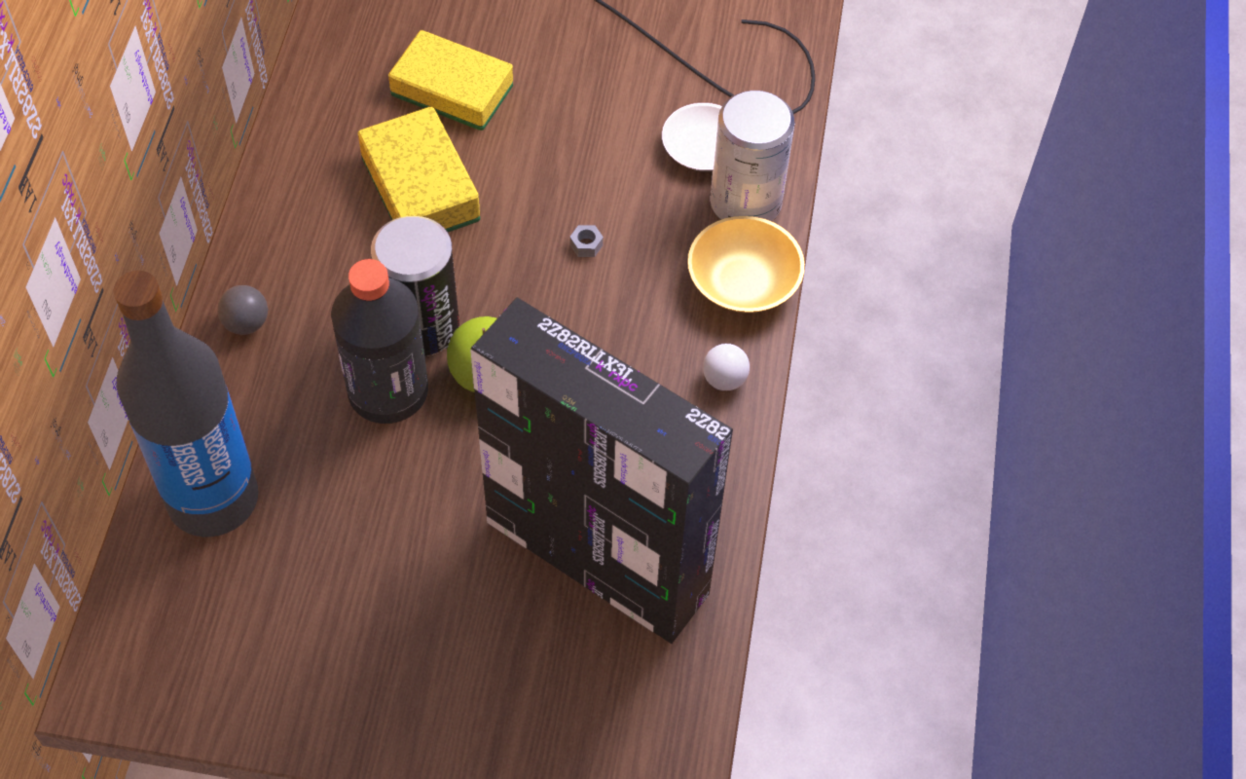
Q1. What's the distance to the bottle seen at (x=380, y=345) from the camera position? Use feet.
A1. 4.7 ft

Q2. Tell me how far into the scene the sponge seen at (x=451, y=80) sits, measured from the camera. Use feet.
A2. 5.6 ft

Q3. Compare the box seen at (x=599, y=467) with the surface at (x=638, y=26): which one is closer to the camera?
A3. The box seen at (x=599, y=467)

